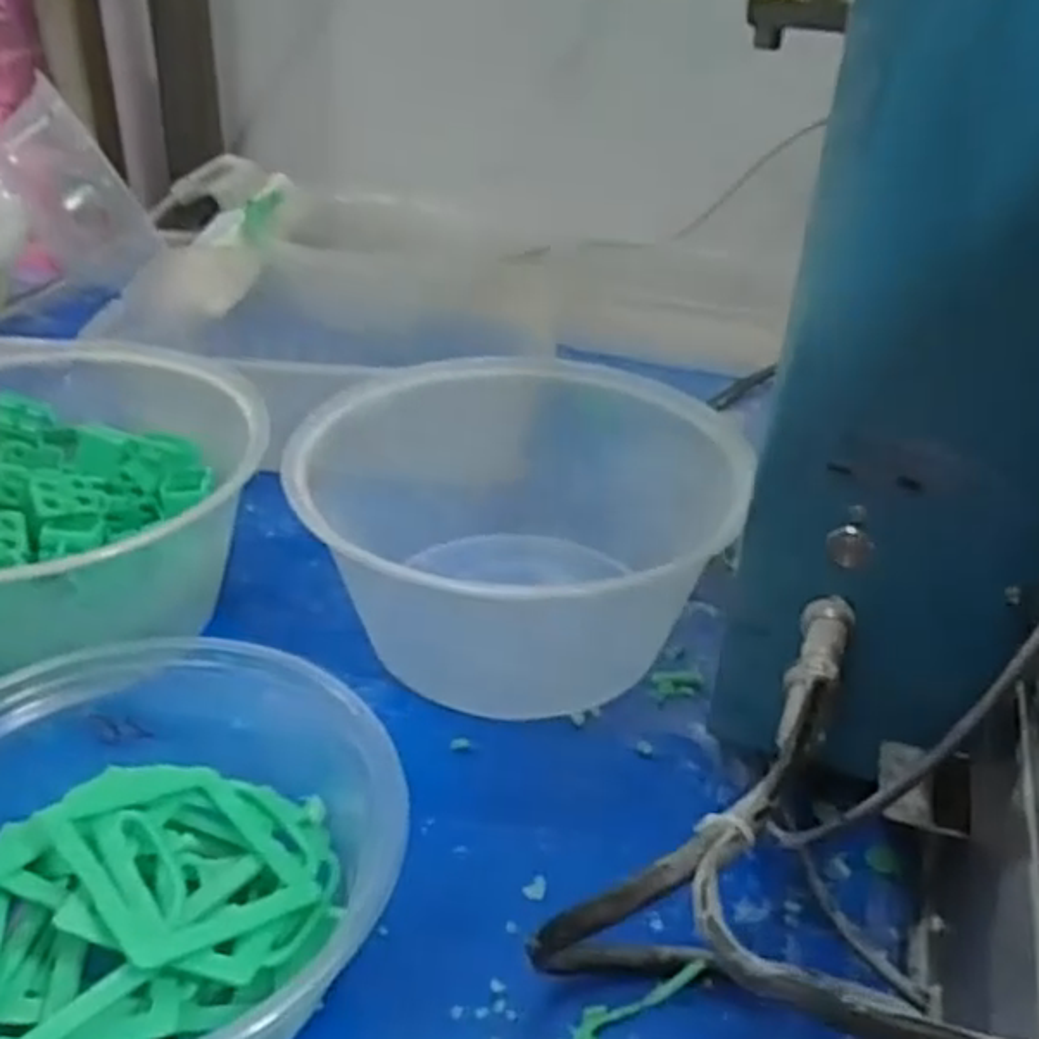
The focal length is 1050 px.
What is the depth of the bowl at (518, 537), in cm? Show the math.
Opposite edges: (282, 483), (754, 483)
Actual span ~ 18.9 cm
Span in pixels = 754 - 282 = 472 px
Distance from the camera = focal length * actual span / span in pixels = 1050 * 18.9 / 472 = 42.0 cm
